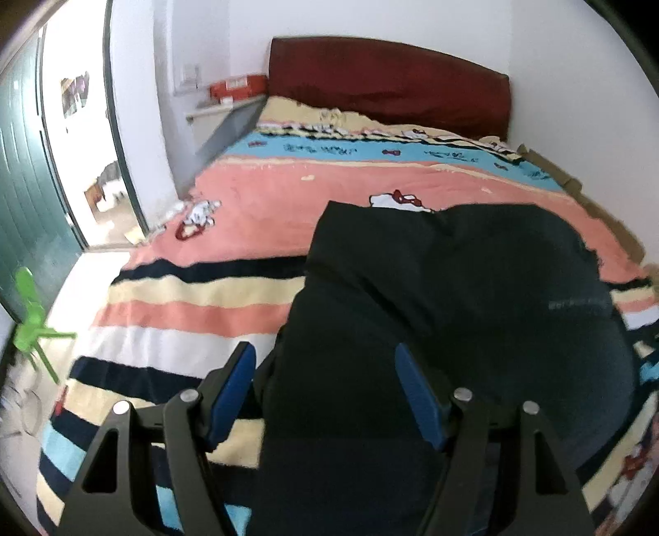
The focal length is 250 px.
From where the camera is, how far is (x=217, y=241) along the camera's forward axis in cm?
35.6

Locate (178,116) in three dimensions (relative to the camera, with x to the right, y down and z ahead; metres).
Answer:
(-0.632, -0.685, 0.775)

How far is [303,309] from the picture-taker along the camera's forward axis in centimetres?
18.6

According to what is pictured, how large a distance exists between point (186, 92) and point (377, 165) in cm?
90.8

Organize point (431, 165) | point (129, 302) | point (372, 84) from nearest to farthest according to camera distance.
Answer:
point (129, 302)
point (431, 165)
point (372, 84)

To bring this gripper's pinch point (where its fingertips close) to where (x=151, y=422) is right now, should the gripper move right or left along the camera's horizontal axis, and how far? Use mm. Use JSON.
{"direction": "left", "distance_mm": 56}

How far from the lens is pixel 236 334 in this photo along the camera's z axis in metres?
0.238

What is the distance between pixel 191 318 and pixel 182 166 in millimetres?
989

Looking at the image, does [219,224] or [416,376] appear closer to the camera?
[416,376]

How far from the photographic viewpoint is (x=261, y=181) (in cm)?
54.9

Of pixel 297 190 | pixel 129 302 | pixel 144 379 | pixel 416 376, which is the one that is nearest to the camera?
pixel 416 376

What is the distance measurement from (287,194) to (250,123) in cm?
94.5

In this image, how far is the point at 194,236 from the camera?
368 millimetres

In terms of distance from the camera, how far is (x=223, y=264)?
31.3 cm

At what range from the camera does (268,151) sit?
76.2 cm

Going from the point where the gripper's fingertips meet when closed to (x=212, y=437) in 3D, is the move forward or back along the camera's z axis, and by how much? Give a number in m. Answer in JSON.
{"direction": "back", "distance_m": 0.073}

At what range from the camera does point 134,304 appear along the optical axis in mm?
255

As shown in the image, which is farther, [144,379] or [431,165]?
[431,165]

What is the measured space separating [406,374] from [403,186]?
1.801 ft

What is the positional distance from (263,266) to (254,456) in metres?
0.216

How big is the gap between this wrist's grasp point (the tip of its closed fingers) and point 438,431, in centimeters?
7.9

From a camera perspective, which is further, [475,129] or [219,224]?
[475,129]

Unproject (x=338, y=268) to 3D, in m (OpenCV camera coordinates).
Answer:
(0.010, -0.008, 0.202)

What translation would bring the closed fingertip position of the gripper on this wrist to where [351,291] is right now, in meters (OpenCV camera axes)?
(0.019, -0.025, 0.060)

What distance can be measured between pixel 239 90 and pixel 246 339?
1.232 metres

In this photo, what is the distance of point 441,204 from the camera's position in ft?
1.646

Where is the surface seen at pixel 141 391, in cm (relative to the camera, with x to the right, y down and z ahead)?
(-18.2, 11.1, 18.0)
